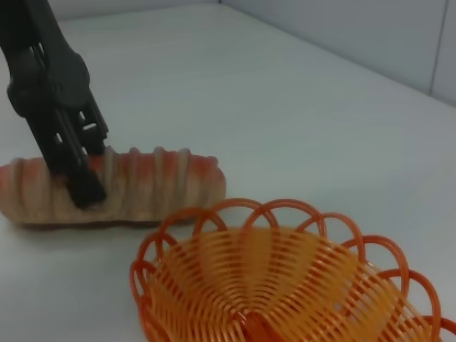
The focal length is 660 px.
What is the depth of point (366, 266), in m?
0.322
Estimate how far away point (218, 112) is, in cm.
58.9
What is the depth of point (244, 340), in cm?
30.9
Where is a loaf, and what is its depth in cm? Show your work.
Location: (160, 179)
Edges: (105, 153), (108, 223)
Size in the image = sqrt((108 - 105)^2 + (223 - 153)^2) = 70 px
Actual size: about 4.3 cm
Depth = focal length * actual size / size in the image = 660 * 4.3 / 70 = 40.5 cm
